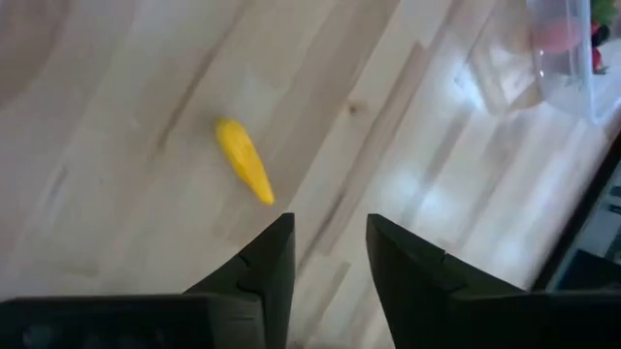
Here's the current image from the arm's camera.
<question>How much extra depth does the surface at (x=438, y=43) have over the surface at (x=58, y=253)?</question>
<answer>8 cm</answer>
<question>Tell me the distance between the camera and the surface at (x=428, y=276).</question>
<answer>7 cm</answer>
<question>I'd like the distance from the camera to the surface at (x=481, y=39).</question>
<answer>27 cm</answer>
